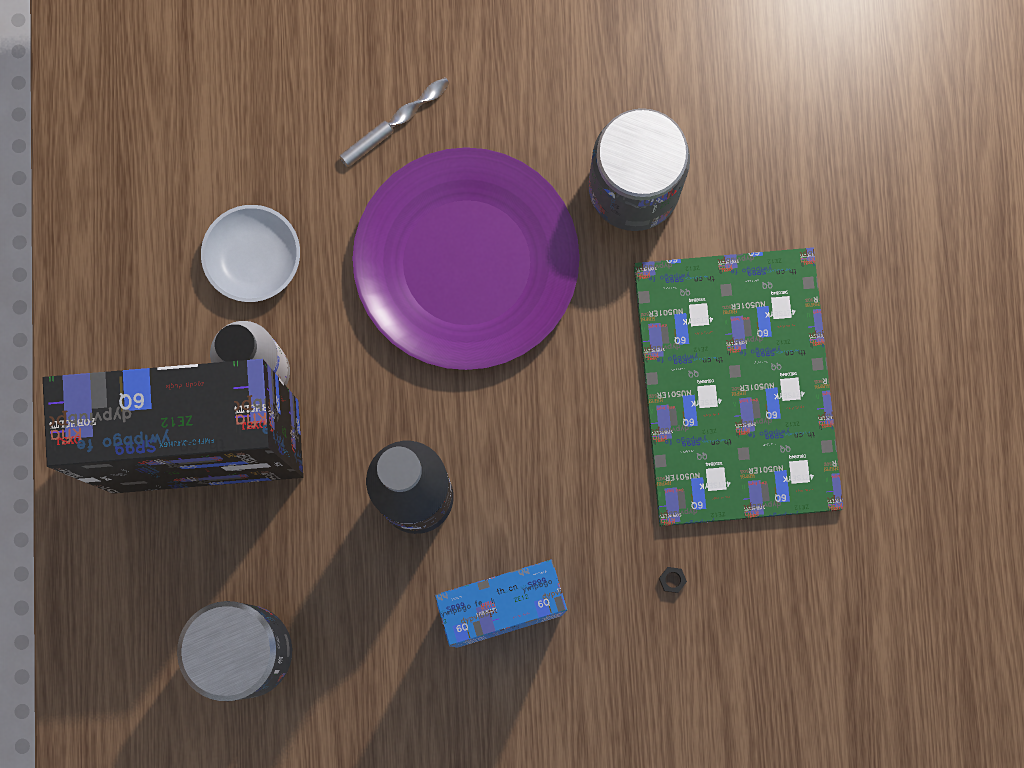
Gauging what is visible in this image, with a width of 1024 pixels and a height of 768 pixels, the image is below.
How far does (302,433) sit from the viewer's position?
5.030 feet

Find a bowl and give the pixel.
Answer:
(250, 253)

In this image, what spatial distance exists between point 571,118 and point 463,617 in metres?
0.461

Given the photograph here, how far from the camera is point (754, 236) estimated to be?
5.104ft

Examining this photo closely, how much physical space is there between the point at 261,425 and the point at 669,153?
0.387 m

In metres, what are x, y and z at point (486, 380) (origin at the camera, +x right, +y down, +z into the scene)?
(-0.021, -0.003, 1.539)

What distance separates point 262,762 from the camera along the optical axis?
4.905 feet

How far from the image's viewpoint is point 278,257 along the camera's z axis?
1550mm

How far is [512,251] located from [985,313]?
39.2 cm

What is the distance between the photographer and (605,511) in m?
1.523

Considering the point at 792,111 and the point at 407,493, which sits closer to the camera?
the point at 407,493

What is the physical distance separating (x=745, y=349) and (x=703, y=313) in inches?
1.77

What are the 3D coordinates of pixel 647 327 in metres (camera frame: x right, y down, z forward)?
(0.110, -0.046, 1.530)

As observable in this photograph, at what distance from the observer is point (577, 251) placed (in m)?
1.531

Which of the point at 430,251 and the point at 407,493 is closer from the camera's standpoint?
the point at 407,493

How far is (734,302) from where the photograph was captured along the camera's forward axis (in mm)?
1533

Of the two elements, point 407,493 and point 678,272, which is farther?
point 678,272

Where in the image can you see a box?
(173, 426)

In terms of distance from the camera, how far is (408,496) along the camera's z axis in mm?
1344
